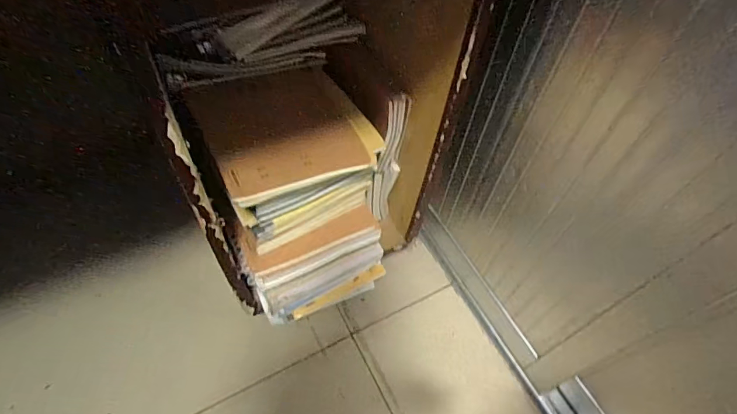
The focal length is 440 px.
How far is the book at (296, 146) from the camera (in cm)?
53.5
